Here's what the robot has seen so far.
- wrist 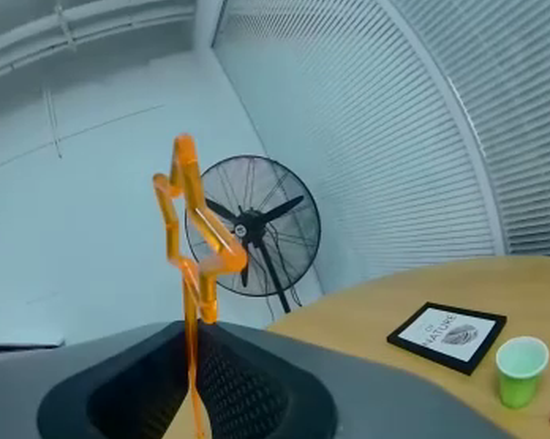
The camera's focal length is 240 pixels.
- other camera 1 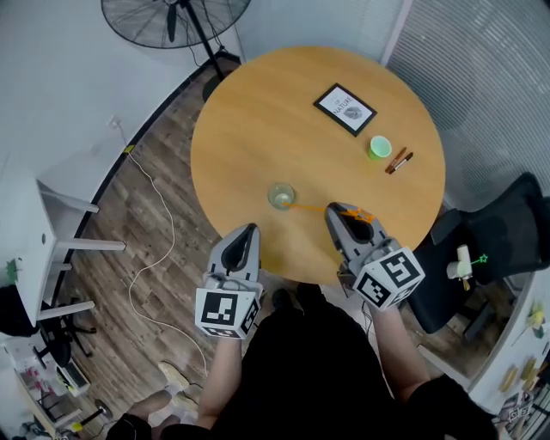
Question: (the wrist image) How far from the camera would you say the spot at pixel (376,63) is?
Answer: 76.7cm.

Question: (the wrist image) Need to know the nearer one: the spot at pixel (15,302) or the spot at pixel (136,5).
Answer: The spot at pixel (15,302).

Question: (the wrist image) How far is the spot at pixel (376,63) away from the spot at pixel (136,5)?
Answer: 159.4cm.

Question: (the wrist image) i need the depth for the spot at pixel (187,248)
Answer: 151.2cm.

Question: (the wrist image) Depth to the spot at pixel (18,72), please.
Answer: 102.1cm.

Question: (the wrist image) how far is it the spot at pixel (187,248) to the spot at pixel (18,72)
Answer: 216.1cm.

